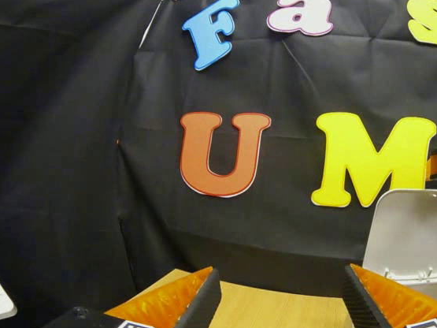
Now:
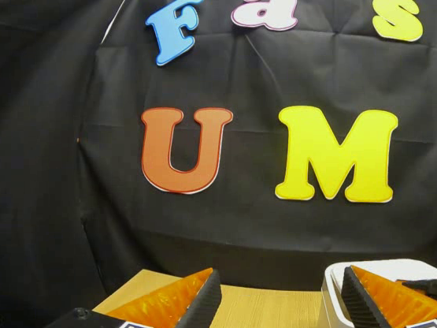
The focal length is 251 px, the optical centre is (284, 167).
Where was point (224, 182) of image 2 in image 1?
[261, 187]
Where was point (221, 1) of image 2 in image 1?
[256, 6]
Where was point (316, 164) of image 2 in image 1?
[353, 171]
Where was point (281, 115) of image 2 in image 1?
[319, 121]
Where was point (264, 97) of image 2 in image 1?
[302, 103]
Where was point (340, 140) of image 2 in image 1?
[378, 147]
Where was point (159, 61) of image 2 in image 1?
[197, 66]
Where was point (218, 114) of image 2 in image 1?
[256, 119]
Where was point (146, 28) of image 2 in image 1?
[183, 33]
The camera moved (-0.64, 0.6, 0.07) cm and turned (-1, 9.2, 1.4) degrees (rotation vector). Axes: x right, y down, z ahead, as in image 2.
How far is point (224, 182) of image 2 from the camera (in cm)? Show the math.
Match in image 1: (261, 187)
Lens distortion: small
Without the rotation = (261, 187) rotated by (1, -9.2, -1.4) degrees = (220, 184)
Shift in x = 220 - 224 = -4 px, too small to triangulate
Estimated depth ≈ 65.6 cm
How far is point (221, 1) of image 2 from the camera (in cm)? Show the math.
Match in image 1: (256, 6)
Lens distortion: too large to triangulate
Estimated depth ≈ 63.7 cm
